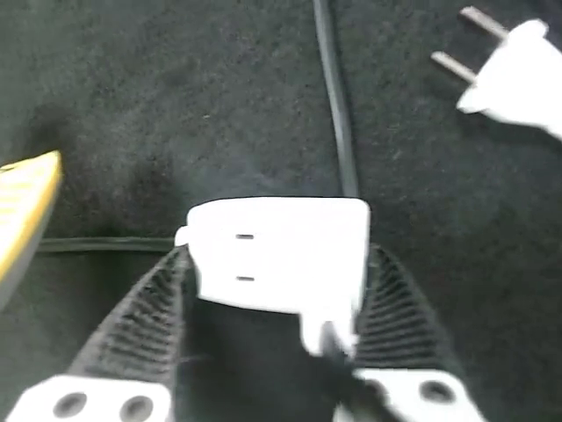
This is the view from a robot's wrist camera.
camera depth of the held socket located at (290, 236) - 0.11 m
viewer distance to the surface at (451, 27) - 0.11 m
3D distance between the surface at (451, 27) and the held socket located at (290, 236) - 0.07 m
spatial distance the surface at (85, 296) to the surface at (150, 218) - 0.04 m
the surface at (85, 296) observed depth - 0.14 m
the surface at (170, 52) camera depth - 0.13 m
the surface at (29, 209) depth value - 0.10 m
